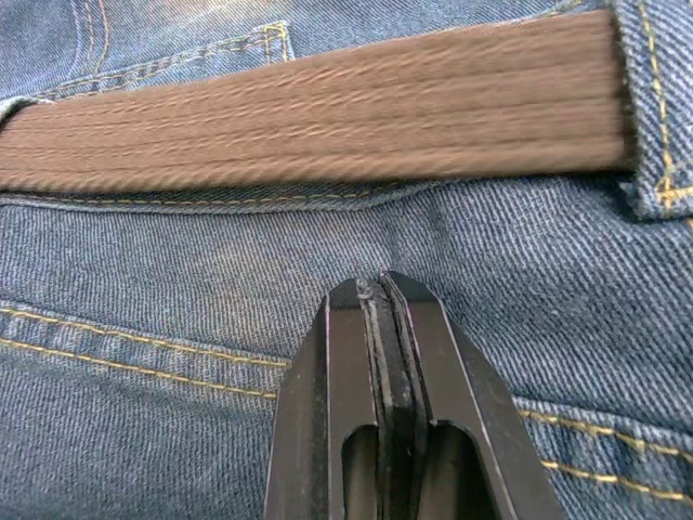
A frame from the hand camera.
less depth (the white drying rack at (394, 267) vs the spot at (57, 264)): white drying rack not found
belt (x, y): (326, 120)
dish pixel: can't see any dish
